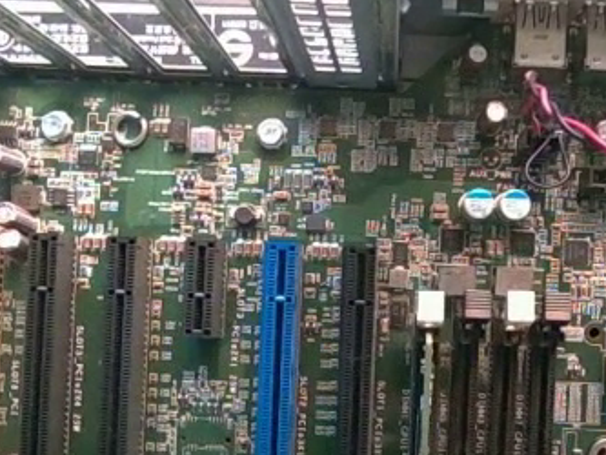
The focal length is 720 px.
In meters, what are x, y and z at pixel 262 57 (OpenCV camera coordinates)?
(-0.009, -0.042, 0.185)

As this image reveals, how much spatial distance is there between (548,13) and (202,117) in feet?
0.310

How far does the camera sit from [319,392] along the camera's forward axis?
191mm

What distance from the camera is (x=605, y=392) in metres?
0.181

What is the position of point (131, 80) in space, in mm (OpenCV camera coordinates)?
(-46, -40, 205)

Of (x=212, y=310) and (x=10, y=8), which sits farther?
(x=212, y=310)

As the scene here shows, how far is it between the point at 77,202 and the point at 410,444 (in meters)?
0.111

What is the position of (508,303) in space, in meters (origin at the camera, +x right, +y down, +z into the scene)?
(0.050, 0.018, 0.169)

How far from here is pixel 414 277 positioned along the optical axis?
0.190 meters

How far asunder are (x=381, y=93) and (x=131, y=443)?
114 millimetres

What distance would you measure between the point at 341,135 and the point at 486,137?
1.55 inches

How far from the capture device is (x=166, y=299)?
198 mm

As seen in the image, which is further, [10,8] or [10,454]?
[10,454]

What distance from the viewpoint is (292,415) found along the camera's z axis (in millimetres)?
186

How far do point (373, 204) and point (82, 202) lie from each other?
79 millimetres

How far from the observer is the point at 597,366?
0.597ft

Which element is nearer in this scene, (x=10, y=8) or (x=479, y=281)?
(x=10, y=8)

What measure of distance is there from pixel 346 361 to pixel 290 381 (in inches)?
0.60

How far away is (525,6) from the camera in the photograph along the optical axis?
0.175m

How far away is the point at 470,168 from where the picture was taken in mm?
191

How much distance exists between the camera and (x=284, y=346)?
18.5 cm
